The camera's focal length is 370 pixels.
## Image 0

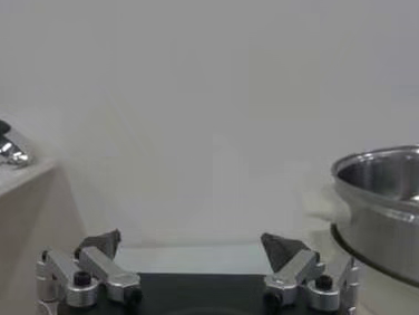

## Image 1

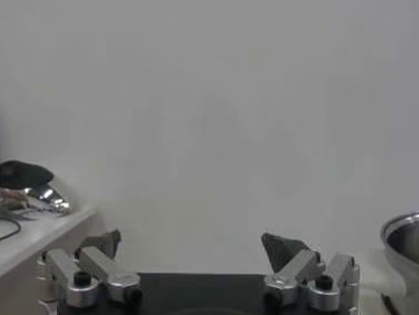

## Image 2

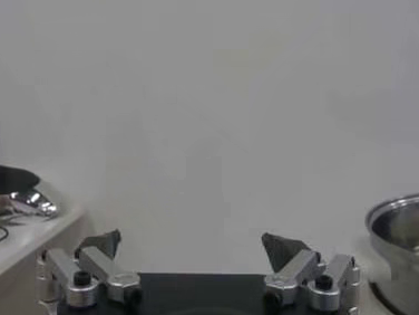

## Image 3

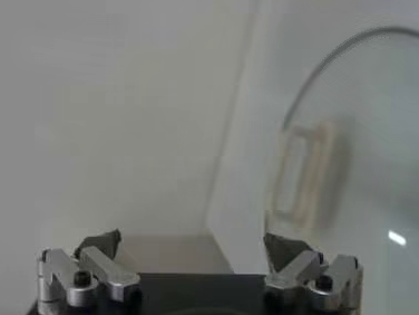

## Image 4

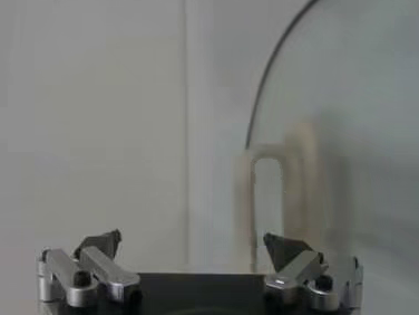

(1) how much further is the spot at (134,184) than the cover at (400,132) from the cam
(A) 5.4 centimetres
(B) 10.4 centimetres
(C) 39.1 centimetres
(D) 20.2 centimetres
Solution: C
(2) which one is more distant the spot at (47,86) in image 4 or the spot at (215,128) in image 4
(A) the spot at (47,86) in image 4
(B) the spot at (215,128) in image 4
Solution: A
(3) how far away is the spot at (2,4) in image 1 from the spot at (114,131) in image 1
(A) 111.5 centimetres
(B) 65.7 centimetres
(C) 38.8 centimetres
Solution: C
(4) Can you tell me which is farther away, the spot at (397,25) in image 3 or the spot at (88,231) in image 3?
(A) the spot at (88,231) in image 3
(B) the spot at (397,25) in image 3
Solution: A
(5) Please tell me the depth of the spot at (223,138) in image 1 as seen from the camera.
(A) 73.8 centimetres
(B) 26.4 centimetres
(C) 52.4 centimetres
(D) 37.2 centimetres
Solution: A
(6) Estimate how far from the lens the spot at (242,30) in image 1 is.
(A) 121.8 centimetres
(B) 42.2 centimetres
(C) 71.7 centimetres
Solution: C
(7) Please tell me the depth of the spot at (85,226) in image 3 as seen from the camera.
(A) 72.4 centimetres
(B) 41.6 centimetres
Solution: A
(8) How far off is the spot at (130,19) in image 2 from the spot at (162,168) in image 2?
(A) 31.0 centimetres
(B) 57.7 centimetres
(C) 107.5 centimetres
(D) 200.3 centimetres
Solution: A
